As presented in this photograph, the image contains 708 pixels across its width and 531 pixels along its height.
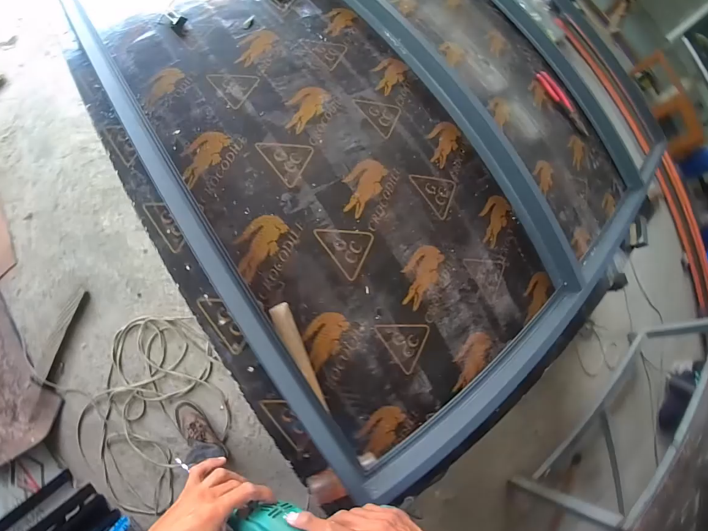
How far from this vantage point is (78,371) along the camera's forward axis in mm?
1006

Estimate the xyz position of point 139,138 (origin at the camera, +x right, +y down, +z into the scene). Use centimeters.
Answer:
(-26.6, -17.0, 40.5)

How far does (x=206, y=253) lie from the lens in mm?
414

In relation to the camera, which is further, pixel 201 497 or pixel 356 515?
pixel 356 515

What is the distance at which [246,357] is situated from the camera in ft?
1.61

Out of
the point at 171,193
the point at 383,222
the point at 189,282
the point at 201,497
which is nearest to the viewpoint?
the point at 201,497

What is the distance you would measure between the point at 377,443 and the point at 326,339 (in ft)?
0.59

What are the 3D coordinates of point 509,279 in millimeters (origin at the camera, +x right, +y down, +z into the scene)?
(287, 21, 646)

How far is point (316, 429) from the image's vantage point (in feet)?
1.33

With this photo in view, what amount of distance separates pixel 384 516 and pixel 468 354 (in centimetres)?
32.9

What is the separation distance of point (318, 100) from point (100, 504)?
1.46 metres

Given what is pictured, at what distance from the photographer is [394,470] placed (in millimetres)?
443

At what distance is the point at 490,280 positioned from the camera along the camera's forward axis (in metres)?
0.63

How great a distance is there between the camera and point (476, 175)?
0.66 m

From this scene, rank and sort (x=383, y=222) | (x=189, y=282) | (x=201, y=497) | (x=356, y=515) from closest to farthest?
(x=201, y=497)
(x=356, y=515)
(x=189, y=282)
(x=383, y=222)

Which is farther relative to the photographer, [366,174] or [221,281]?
[366,174]

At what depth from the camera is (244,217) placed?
526mm

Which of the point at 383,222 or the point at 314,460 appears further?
the point at 383,222

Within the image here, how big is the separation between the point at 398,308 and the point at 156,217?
0.38 meters

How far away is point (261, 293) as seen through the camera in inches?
20.19

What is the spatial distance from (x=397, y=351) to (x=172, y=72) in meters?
0.59

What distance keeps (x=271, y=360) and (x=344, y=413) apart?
17.5 cm

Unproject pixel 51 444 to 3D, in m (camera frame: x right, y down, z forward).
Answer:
(-1.069, 0.663, 0.916)
